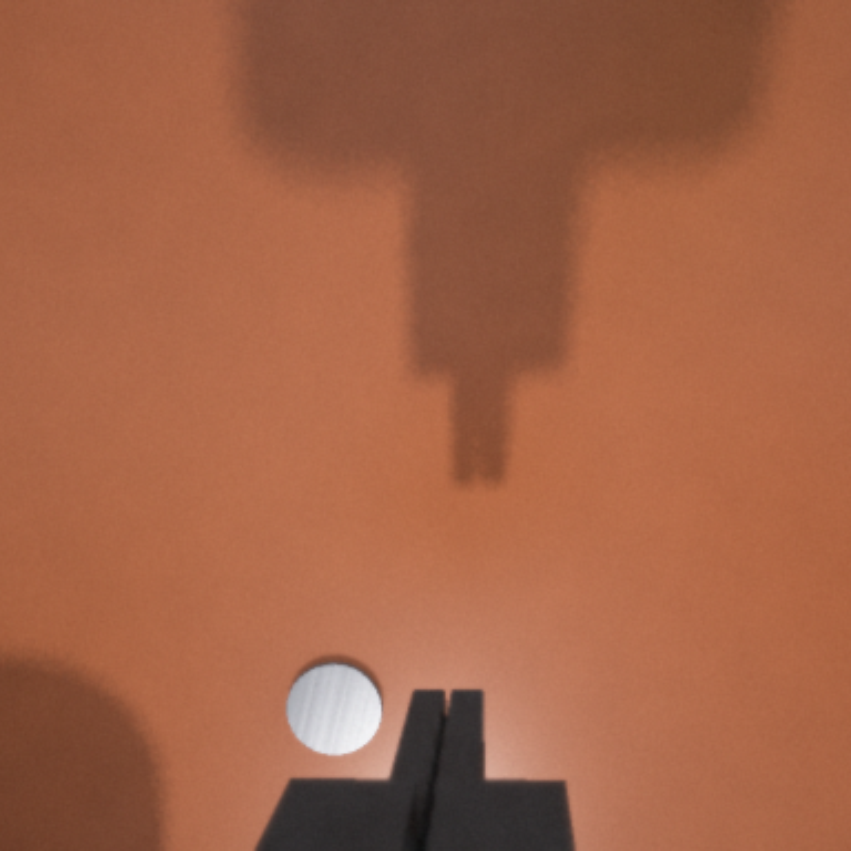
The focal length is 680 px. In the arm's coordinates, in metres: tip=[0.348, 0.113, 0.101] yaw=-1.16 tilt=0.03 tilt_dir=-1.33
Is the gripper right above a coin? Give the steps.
Coin: pixel (335, 708)
Going straight down, the gripper lands at: (459, 627)
Error right in the image ≈ -0.030 m
Error up in the image ≈ -0.020 m
Image right, in the arm's axes = (cos(yaw), sin(yaw)) = (cos(-1.16), sin(-1.16)) = (0.399, -0.917)
Image up, in the arm's axes = (-sin(yaw), cos(yaw)) = (0.917, 0.399)
Move = error right · image right + error up · image up = -0.030 · (0.399, -0.917) + (-0.020) · (0.917, 0.399) = (-0.030, 0.020) m
Target = tip + move = (0.348, 0.113) + (-0.030, 0.020) = (0.318, 0.133) m
Distance to move = √((-0.030)² + 0.020²) = 0.036 m
Lined up (within 0.02 m)? 0.036 ≥ 0.02, so no
